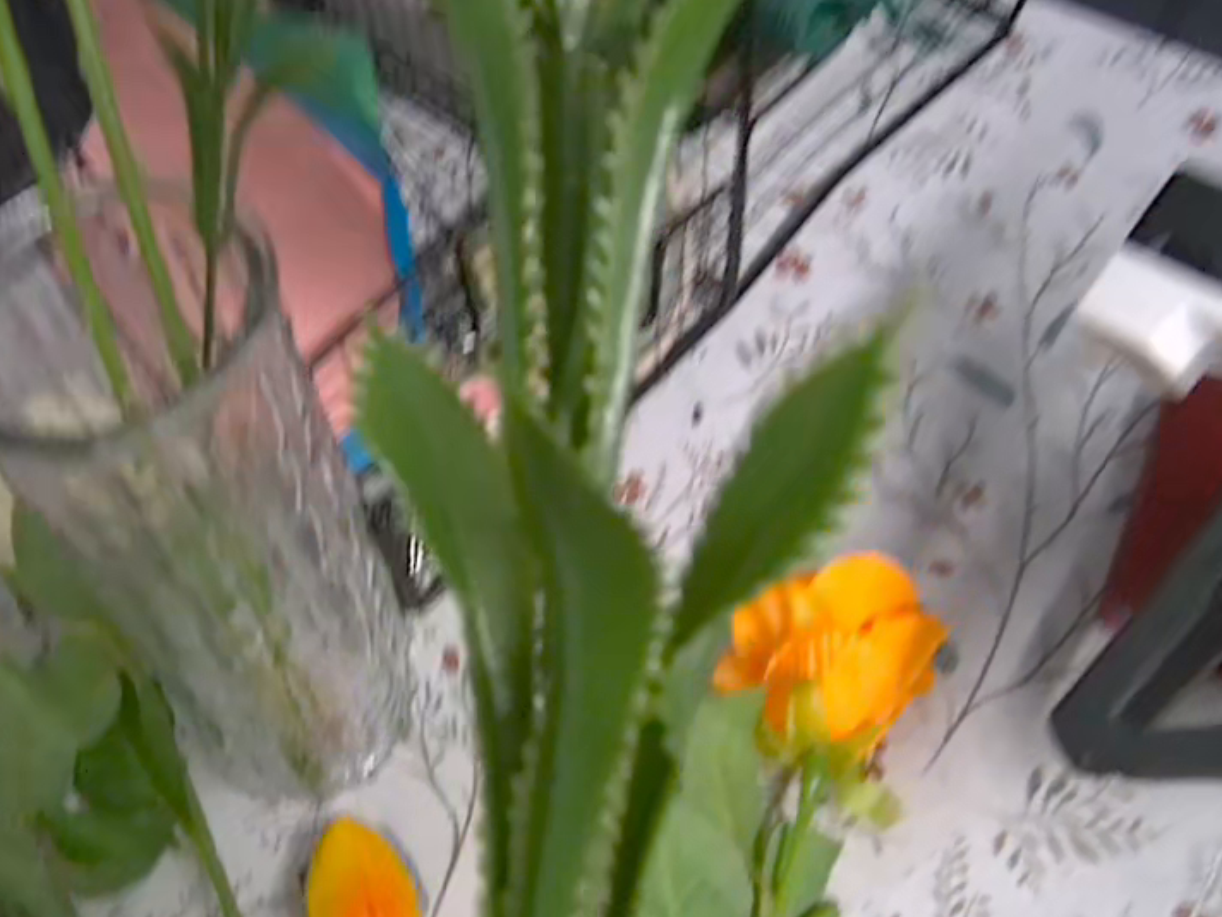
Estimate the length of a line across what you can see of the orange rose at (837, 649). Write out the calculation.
Physical size ≈ 6.2 cm
Edge pixels: (763, 721), (911, 580)
Size in pixels = sqrt((911 - 763)^2 + (721 - 580)^2) = 204 px
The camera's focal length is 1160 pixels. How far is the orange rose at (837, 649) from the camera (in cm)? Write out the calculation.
Depth = focal length * physical size / size in pixels = 1160 * 6.2 / 204 = 35.3 cm
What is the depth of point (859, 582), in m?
0.356
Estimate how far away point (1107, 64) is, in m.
0.534
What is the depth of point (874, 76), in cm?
54.0
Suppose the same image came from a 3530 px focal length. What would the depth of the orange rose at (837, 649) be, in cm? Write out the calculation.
Depth = focal length * physical size / size in pixels = 3530 * 6.2 / 204 = 107.3 cm
